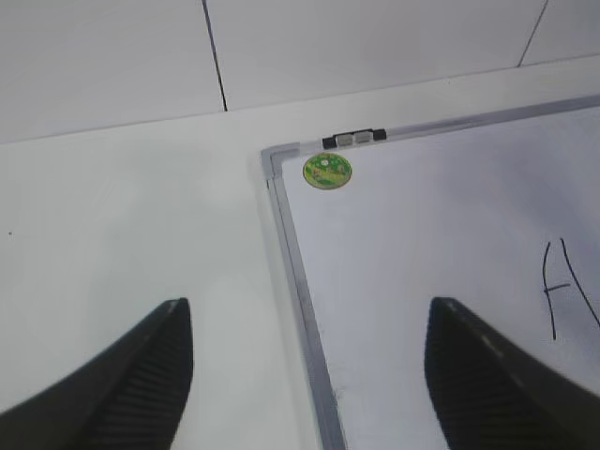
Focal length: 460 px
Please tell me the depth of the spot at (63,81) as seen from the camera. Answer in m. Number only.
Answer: 0.504
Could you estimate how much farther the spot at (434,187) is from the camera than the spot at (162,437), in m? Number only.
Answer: 0.399
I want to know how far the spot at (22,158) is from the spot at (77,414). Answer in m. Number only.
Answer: 0.558
